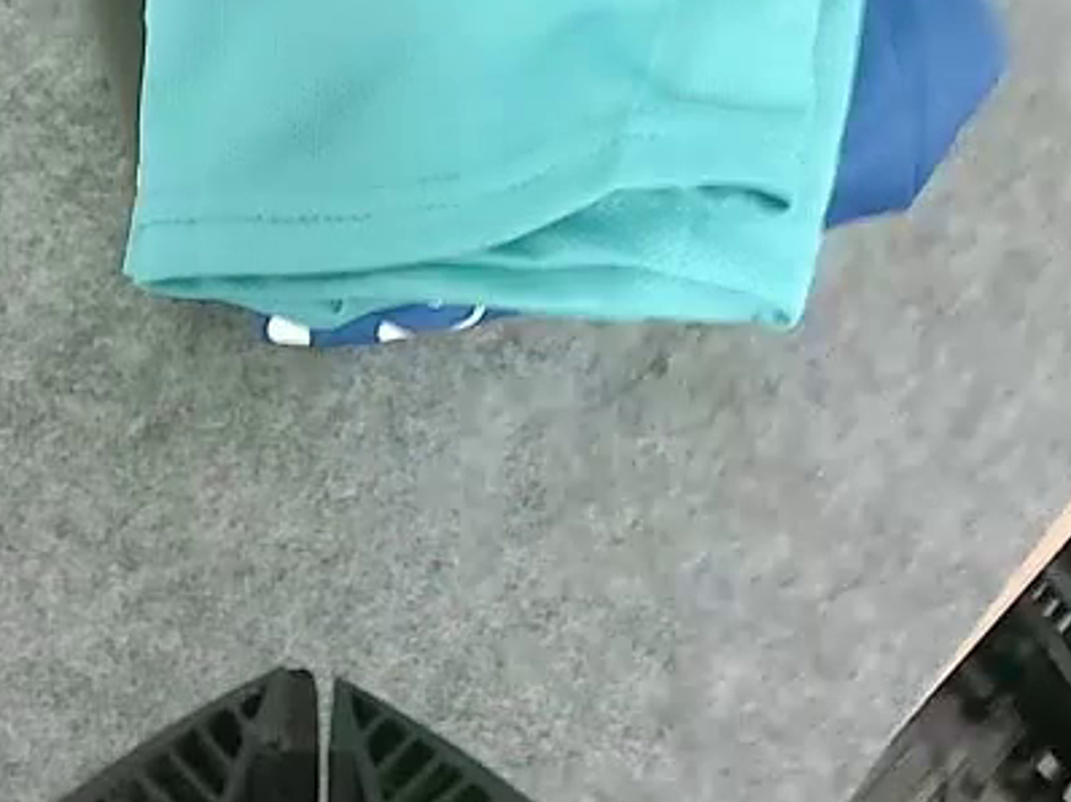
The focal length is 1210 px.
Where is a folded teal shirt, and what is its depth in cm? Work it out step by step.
Position in the image: (507, 106)
Edges: (143, 95), (846, 95)
Size in the image = 846 - 143 = 703 px
Actual size: about 13.3 cm
Distance = focal length * actual size / size in the image = 1210 * 13.3 / 703 = 22.9 cm
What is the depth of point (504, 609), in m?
0.284
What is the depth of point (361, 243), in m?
0.231
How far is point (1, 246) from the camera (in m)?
0.276
